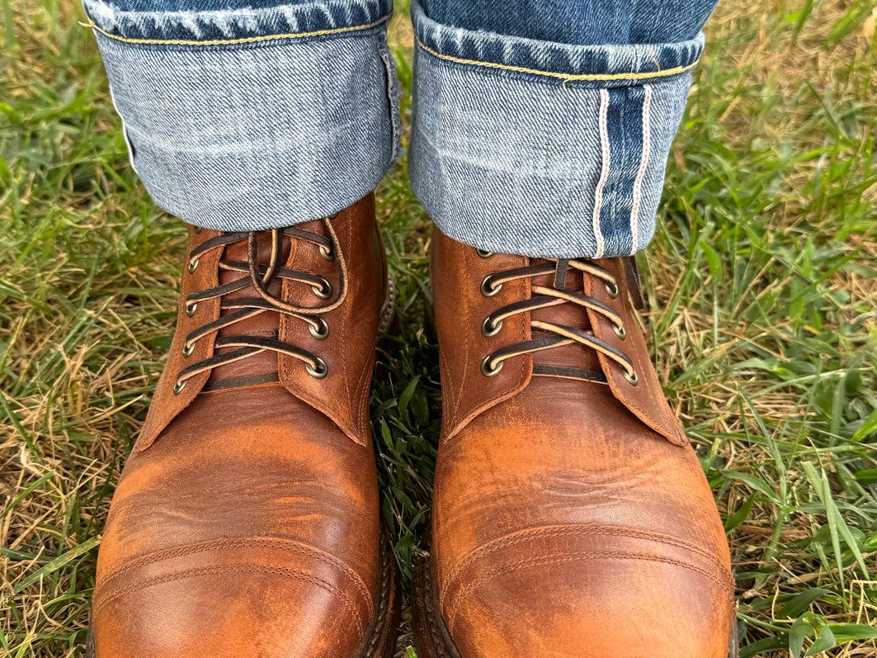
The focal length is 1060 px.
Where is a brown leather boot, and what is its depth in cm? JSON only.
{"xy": [246, 528], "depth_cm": 43.5}
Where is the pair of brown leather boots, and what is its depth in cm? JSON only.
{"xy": [310, 556], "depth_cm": 43.2}
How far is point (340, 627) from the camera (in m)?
0.43
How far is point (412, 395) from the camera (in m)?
0.55
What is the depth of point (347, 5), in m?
0.44
